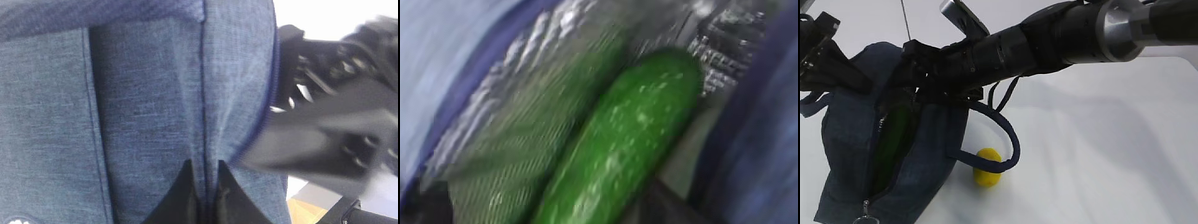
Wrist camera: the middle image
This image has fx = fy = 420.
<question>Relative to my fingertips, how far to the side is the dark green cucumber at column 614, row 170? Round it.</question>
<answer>Around 2 centimeters to the right.</answer>
